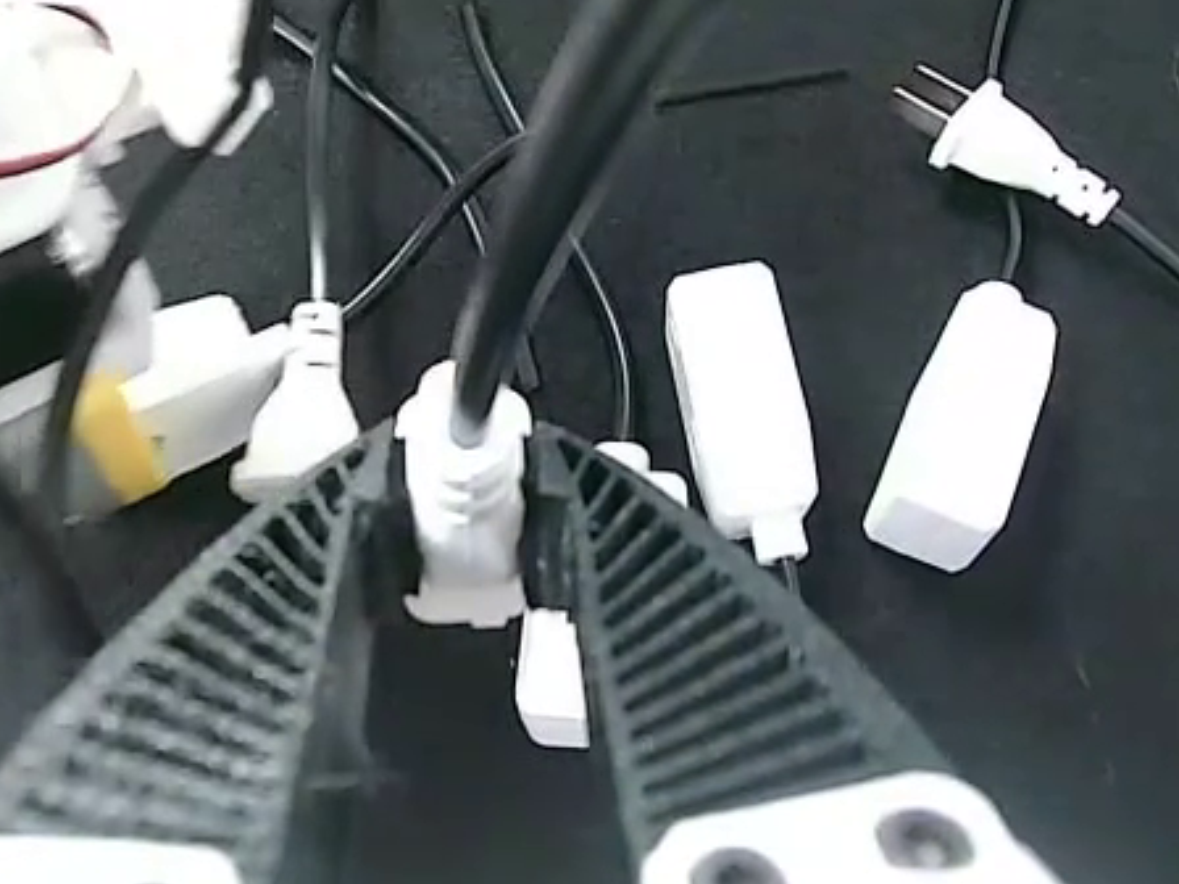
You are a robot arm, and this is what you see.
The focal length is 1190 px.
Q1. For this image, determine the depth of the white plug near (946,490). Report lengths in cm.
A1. That's 21 cm.

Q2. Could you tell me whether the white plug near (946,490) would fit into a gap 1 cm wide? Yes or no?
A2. No.

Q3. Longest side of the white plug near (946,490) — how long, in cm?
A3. I'd say 5 cm.

